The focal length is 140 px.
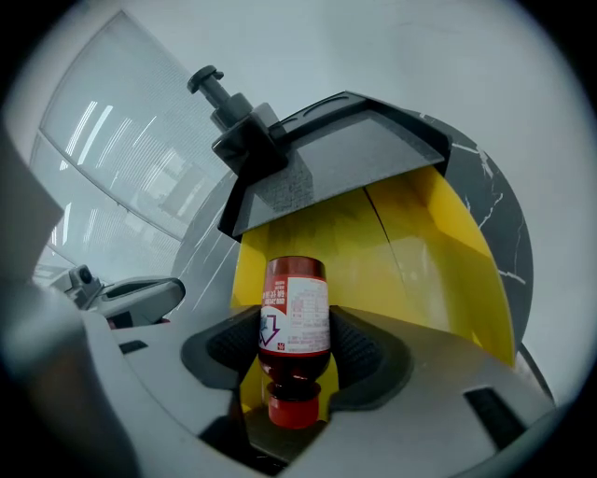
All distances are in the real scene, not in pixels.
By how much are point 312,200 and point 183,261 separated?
1.468ft

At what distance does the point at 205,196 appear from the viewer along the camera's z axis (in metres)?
0.796

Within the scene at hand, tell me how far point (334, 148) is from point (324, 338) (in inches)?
6.38

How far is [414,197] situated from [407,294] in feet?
0.318

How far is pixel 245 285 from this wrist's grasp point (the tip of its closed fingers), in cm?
5.6

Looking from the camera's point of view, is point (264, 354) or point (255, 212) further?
point (255, 212)

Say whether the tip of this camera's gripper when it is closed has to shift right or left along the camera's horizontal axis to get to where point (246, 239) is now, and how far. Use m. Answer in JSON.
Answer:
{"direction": "left", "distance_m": 0.051}

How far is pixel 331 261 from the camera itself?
0.135 m

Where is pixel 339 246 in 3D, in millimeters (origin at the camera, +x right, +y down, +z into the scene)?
(40, 9, 139)

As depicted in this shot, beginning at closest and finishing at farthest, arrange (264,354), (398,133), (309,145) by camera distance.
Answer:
(264,354), (398,133), (309,145)

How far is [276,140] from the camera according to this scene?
14.1cm

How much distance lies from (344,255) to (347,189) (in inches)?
2.49

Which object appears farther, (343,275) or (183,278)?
(183,278)

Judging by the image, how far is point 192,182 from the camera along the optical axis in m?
0.714

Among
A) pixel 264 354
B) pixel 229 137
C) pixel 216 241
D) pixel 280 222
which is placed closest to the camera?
pixel 264 354

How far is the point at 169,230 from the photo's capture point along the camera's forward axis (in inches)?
40.79

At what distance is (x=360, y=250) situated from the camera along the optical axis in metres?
0.126

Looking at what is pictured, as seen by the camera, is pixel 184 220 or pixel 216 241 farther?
pixel 184 220

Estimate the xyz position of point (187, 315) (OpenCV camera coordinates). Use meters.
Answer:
(-0.231, 0.160, 0.224)

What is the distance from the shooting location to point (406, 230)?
11.2cm

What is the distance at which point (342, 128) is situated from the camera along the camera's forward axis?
143 millimetres

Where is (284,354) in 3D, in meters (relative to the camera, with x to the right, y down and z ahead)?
(-0.008, 0.065, 0.065)

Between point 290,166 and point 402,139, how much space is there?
11.6 cm

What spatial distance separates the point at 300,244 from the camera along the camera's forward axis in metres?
0.162

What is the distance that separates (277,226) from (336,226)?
0.268 ft

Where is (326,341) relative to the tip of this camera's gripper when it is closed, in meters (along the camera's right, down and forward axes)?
(0.024, 0.011, -0.032)

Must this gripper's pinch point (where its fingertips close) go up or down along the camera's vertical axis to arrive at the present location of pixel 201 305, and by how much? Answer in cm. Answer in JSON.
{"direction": "down", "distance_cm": 7.2}
